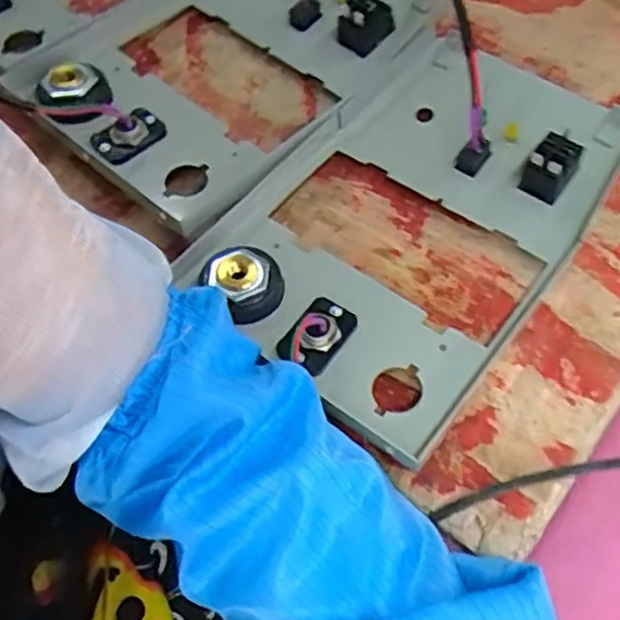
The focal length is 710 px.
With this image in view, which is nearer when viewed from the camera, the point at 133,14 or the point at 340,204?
the point at 340,204

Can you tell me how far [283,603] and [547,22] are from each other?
0.38 m

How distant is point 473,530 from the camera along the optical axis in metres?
0.30

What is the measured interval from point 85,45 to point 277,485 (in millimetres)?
305

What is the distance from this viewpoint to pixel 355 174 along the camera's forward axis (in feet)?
1.29

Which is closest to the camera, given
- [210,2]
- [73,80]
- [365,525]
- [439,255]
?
[365,525]

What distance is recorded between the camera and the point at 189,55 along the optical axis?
1.484ft

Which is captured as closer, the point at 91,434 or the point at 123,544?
the point at 91,434

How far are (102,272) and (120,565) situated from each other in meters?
0.27

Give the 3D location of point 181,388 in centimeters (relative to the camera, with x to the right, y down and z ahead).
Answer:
(-4.5, 2.8, 25.6)

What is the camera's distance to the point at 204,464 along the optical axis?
0.27 m

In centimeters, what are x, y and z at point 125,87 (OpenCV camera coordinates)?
(-10.3, -12.4, 41.4)

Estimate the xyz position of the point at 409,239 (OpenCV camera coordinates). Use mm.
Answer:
(53, -37, 373)

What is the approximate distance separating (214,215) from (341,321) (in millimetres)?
94

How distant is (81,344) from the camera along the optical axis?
0.24 m

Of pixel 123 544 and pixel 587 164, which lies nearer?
pixel 587 164

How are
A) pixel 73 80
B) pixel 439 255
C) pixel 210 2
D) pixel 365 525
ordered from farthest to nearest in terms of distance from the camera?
1. pixel 210 2
2. pixel 73 80
3. pixel 439 255
4. pixel 365 525

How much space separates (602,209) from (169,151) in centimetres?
23.3

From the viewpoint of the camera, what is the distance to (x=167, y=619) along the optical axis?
452 mm

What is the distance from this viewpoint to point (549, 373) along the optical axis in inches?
12.87

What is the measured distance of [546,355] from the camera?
13.04 inches

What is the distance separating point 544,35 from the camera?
1.424ft

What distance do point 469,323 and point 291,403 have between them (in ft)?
0.36
